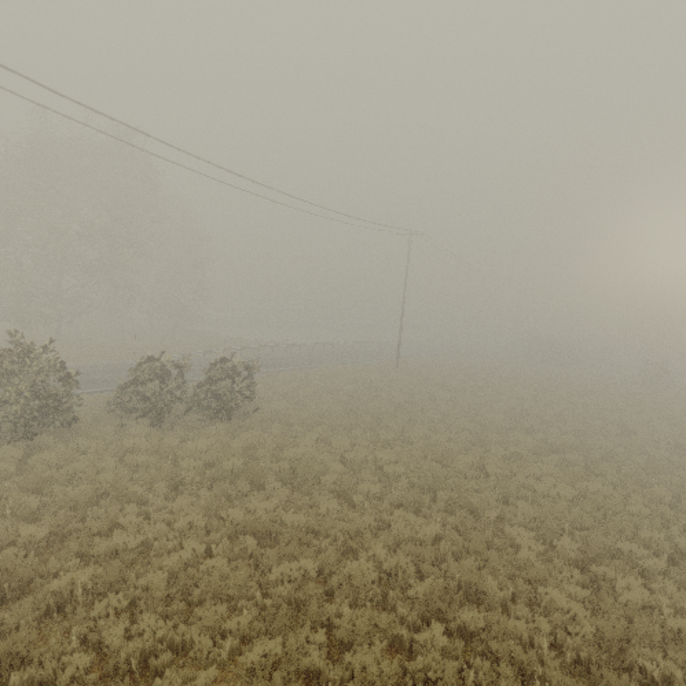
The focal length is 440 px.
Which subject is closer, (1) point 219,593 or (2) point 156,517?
(1) point 219,593

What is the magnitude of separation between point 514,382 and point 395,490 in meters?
24.8

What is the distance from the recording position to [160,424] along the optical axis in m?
17.7

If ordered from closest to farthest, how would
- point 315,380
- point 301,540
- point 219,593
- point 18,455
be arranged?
point 219,593, point 301,540, point 18,455, point 315,380

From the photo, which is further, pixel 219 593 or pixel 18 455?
pixel 18 455

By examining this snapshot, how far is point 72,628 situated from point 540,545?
969 cm

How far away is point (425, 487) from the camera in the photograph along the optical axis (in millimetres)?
13427

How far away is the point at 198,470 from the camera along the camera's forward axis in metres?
12.6

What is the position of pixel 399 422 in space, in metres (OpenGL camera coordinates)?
(2.59, -3.57, -19.96)

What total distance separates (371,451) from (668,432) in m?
16.2

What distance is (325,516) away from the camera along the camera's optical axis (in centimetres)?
1125

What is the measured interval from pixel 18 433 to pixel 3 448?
8.16 ft

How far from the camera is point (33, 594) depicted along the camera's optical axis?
26.9ft

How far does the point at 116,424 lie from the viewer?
55.4 feet

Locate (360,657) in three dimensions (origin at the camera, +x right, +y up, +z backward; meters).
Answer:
(0.27, -4.41, -6.48)

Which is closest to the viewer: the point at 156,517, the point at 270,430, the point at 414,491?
the point at 156,517

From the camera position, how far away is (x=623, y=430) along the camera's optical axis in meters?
21.7

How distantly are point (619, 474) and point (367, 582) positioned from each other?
39.6 feet

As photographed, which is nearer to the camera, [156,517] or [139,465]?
[156,517]

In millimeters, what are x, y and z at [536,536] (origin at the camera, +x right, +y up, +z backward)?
(4950, -4909, -11295)

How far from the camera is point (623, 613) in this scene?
7991 mm
